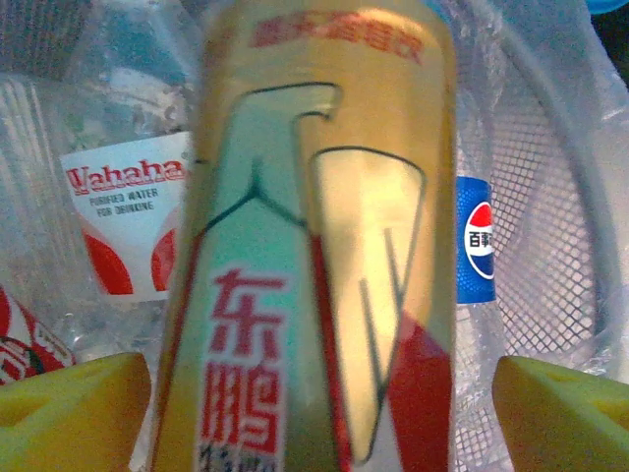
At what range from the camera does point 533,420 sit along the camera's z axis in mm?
77

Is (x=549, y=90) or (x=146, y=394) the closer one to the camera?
(x=146, y=394)

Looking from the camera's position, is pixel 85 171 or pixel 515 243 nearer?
pixel 85 171

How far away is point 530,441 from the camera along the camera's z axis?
78 millimetres

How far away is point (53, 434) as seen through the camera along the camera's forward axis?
63 mm

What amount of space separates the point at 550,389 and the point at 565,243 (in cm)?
7.6

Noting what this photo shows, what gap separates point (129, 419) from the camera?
87 mm

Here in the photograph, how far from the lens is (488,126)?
0.15 meters

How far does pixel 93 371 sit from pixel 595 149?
152 millimetres

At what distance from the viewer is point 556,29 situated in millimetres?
125

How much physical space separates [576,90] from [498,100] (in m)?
0.03

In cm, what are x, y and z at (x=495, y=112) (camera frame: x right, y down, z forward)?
(7.0, -4.7, 14.6)

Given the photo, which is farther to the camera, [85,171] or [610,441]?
[85,171]

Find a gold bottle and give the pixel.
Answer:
(314, 246)

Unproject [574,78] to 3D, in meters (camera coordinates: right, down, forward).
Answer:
(0.084, -0.051, 0.123)

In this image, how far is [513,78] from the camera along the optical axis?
0.445 feet

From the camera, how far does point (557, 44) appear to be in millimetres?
125
